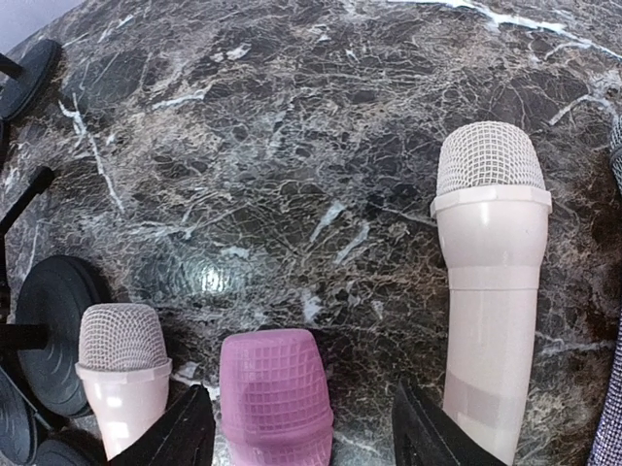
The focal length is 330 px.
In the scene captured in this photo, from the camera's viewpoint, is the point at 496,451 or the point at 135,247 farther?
the point at 135,247

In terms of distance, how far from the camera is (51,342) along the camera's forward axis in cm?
16.3

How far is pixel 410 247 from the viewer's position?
145 mm

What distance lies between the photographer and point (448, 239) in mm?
113

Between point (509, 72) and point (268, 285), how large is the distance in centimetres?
17.7

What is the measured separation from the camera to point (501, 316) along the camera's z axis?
98 mm

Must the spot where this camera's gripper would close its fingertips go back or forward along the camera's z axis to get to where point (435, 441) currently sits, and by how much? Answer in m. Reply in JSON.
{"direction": "back", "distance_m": 0.029}

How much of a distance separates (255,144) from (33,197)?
19.2 cm

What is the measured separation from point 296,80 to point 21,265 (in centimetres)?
26.3

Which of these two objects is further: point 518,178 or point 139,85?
point 139,85

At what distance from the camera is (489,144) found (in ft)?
0.336

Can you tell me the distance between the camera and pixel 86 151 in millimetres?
212

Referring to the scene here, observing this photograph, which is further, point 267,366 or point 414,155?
point 414,155

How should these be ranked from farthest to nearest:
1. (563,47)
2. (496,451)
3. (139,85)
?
(139,85), (563,47), (496,451)

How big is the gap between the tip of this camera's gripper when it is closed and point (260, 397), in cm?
2.1

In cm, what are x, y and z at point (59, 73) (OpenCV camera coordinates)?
(-25.1, -16.7, 25.4)

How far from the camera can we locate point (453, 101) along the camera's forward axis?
0.153 meters

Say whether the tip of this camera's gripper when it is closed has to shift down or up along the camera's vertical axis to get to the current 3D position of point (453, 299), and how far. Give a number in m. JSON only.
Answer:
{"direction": "up", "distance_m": 0.028}

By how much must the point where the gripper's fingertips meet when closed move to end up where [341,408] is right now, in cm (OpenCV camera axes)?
(1.8, 2.8, 4.4)

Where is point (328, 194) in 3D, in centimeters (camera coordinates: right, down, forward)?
(1.2, -1.9, 15.9)

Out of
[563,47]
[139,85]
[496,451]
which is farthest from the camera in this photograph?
[139,85]

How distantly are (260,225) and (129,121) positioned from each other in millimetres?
132

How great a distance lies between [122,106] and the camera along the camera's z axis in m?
0.210

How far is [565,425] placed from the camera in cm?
10.7

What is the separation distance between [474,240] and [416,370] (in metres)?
0.066

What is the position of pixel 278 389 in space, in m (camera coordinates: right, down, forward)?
(-0.008, 0.055, 0.109)

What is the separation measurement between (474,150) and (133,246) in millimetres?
183
